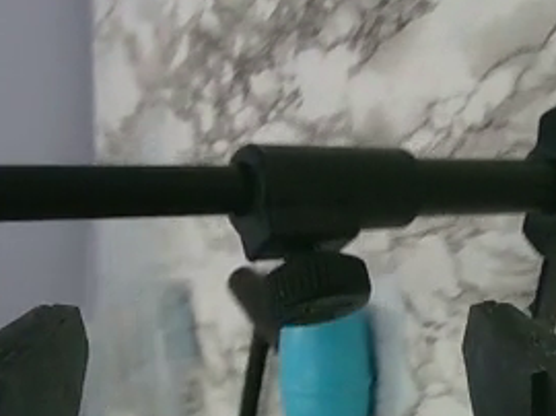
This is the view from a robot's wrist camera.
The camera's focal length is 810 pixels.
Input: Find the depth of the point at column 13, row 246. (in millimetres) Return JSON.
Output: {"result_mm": 837}
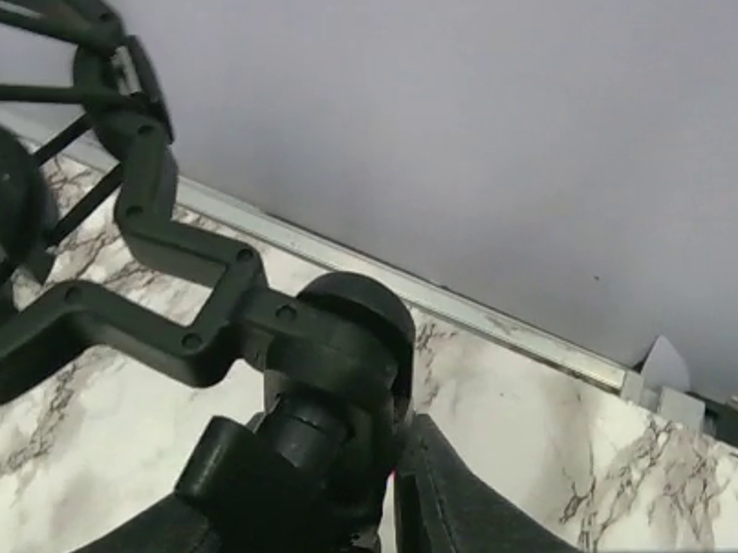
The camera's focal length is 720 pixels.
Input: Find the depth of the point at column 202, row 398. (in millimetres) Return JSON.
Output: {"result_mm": 286}
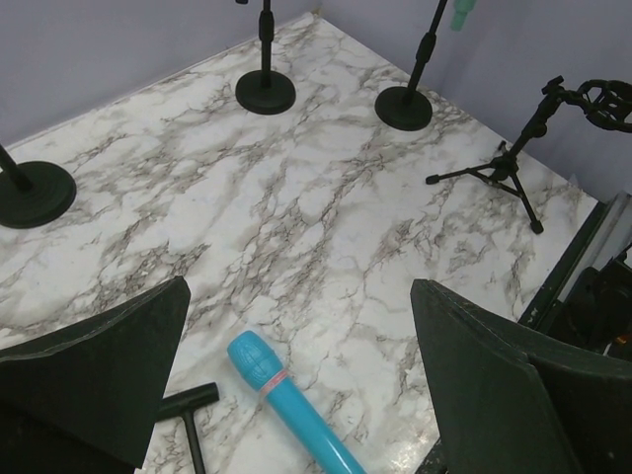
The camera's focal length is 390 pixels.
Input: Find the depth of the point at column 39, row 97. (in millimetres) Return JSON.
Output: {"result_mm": 571}
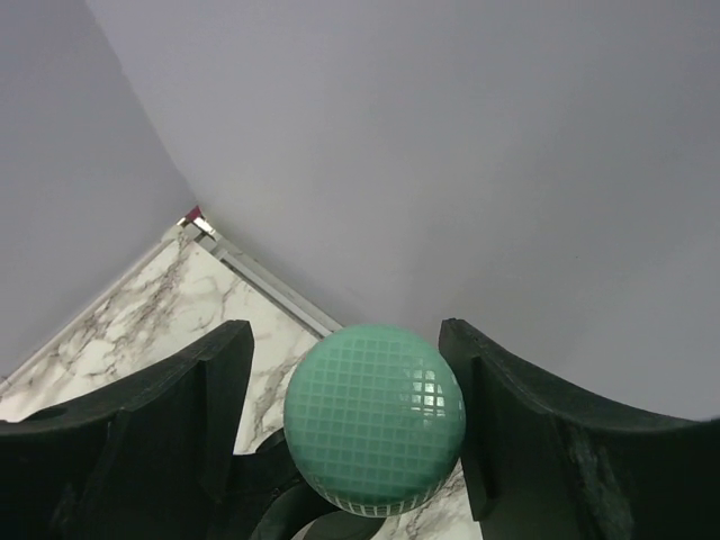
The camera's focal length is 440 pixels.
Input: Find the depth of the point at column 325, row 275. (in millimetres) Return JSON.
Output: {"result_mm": 451}
